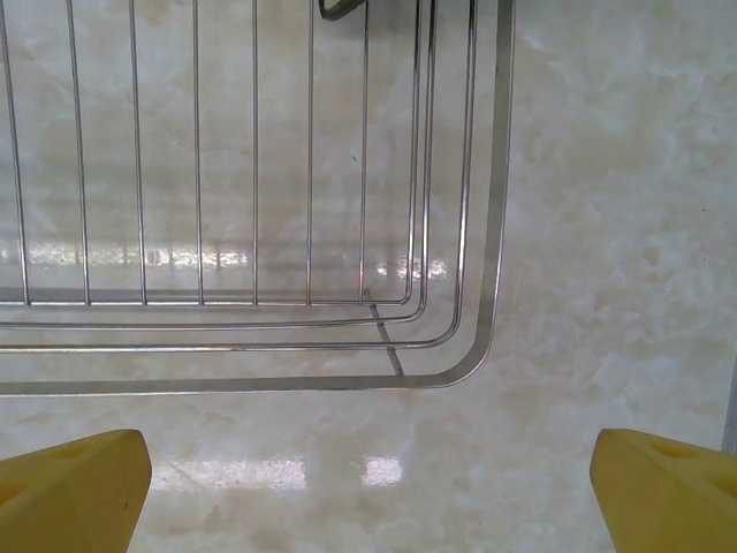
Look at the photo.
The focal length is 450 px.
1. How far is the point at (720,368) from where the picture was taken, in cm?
33.3 centimeters
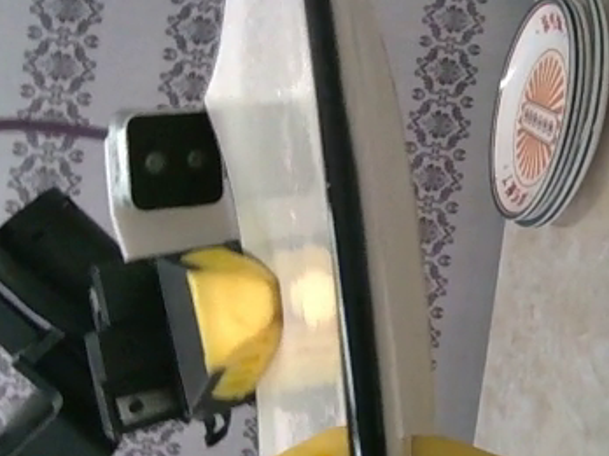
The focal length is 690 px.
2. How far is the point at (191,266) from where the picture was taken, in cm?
25.1 centimeters
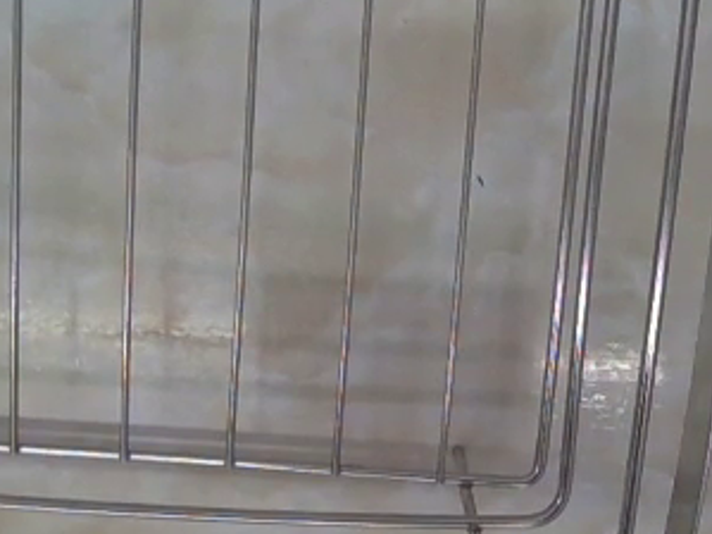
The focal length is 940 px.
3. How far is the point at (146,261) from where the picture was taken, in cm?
28.8 centimeters
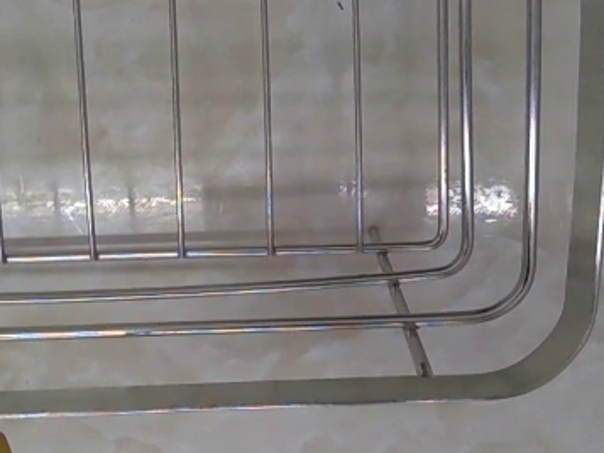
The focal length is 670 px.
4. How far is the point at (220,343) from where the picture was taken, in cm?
25.5 centimeters
